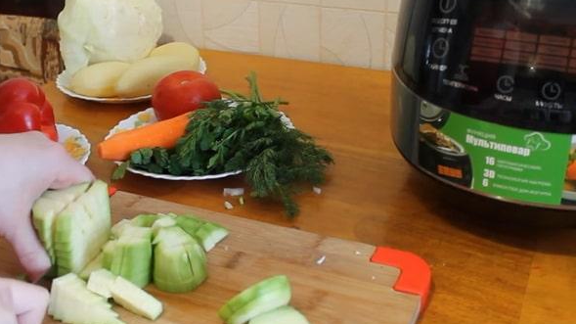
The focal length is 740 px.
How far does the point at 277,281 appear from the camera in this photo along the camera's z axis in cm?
67

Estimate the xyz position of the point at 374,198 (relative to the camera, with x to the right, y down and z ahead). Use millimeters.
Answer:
(104, 44, 886)

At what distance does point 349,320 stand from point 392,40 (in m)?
0.67

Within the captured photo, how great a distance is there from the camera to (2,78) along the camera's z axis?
1522 millimetres

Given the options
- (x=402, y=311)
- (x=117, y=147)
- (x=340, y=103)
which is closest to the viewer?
(x=402, y=311)

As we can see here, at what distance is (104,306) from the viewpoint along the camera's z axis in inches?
26.2

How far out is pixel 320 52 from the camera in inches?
50.8

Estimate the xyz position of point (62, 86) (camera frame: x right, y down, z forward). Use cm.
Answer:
(-37, -12, 120)

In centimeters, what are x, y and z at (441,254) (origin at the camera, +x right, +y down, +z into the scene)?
(16, 10, 78)

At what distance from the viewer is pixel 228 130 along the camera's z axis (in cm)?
92

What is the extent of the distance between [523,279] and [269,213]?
295mm

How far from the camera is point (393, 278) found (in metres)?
0.72

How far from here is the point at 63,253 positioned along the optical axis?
0.71m

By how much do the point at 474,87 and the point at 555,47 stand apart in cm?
8

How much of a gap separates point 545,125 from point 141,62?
0.69 m

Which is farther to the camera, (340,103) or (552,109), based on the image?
(340,103)

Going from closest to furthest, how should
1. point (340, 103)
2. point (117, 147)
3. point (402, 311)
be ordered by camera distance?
point (402, 311)
point (117, 147)
point (340, 103)

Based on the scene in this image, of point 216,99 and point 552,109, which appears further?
point 216,99

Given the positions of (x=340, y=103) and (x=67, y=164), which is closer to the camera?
(x=67, y=164)

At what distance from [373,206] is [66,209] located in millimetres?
352

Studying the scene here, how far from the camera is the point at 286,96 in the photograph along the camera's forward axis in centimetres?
118

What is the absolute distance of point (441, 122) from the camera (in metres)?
0.75

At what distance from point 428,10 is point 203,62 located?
0.61 metres
